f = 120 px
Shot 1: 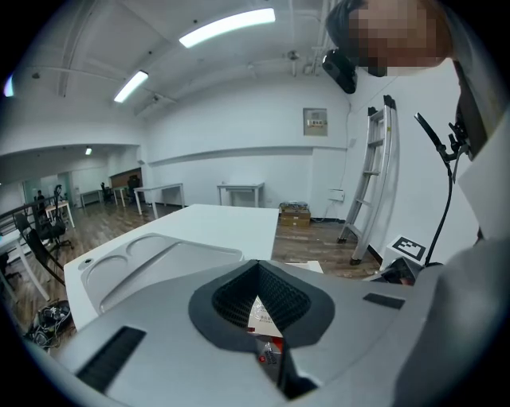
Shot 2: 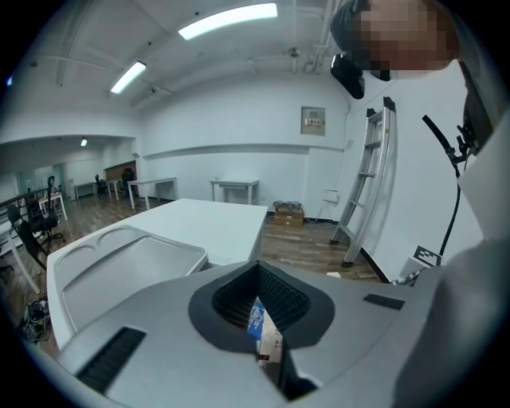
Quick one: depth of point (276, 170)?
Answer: 232 cm
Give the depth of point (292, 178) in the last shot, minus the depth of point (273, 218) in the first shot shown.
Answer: 175 cm
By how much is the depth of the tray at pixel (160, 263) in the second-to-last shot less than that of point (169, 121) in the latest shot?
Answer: 223 cm
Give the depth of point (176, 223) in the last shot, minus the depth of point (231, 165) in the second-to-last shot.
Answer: -214 cm
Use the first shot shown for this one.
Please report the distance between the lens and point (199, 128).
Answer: 240 cm
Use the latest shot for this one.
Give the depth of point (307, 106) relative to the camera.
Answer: 179 cm
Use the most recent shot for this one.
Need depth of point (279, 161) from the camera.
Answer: 227 cm
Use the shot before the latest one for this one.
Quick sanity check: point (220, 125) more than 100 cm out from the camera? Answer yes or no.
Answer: Yes
